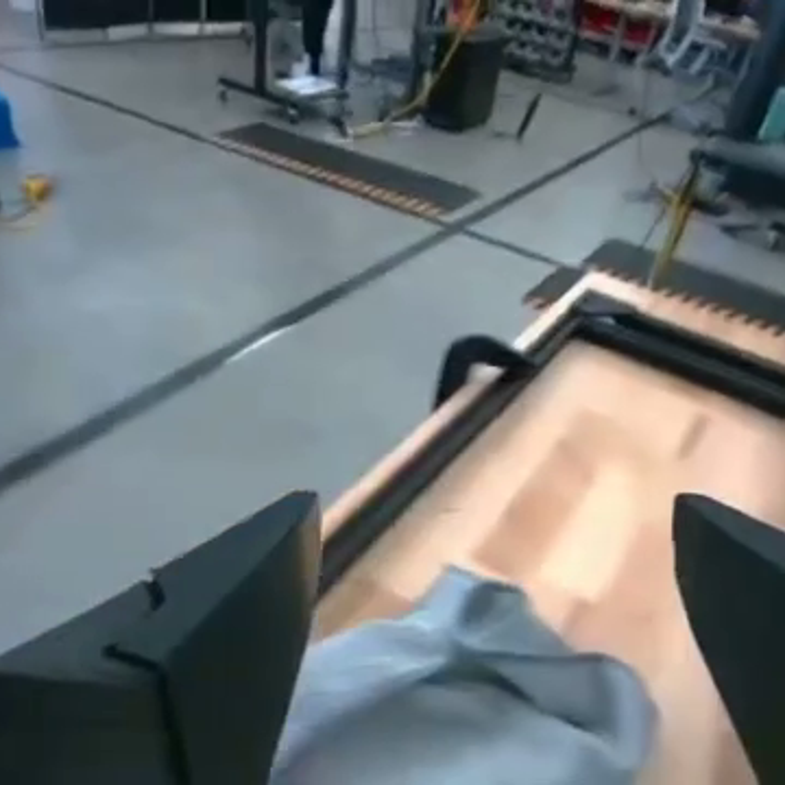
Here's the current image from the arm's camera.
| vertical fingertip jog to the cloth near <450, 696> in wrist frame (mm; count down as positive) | 185 |
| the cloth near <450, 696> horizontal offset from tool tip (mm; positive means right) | -3 |
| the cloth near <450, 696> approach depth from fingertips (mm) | 164 |
